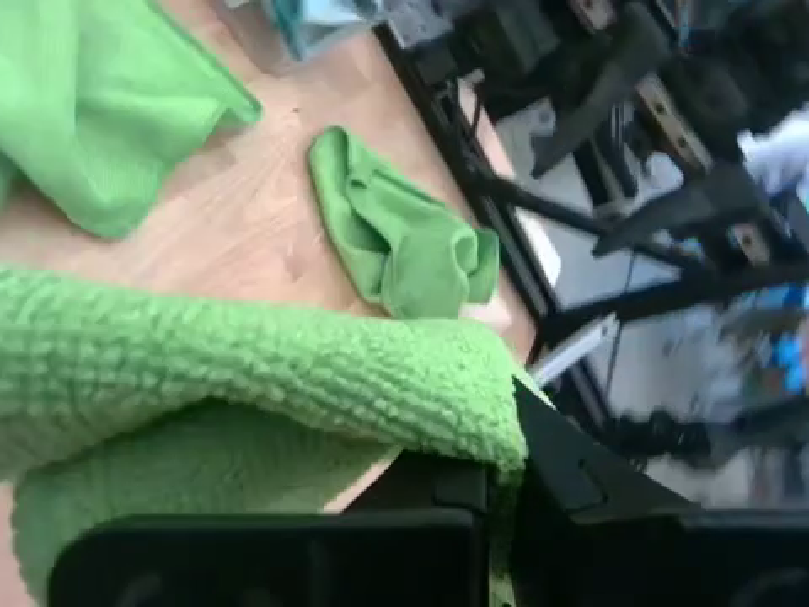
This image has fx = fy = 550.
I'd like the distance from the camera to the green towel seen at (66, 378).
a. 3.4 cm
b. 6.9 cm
b
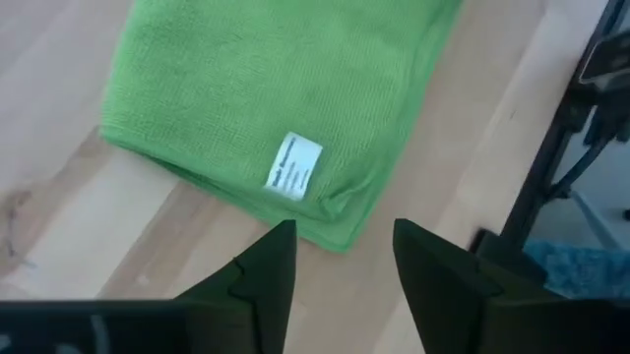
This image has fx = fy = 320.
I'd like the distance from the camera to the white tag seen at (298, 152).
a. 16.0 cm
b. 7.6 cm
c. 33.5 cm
a
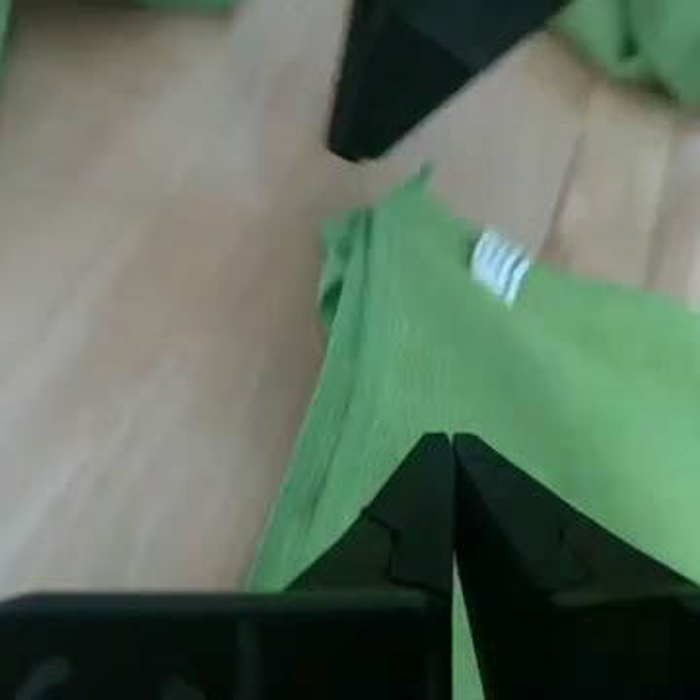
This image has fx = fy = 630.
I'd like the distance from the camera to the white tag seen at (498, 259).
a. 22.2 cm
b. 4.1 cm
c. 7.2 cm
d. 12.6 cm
a
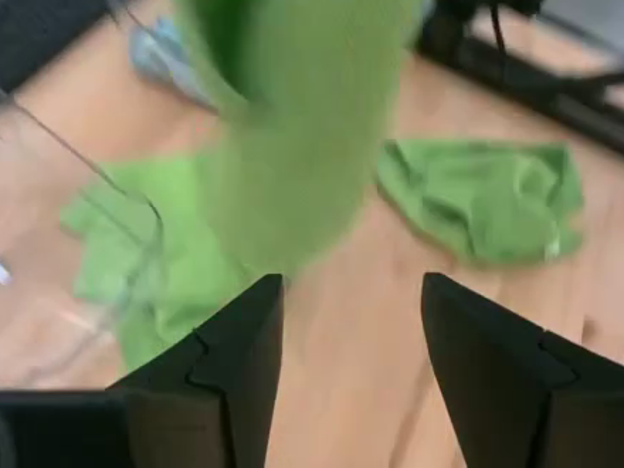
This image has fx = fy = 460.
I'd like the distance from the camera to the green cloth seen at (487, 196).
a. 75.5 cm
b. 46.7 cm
b
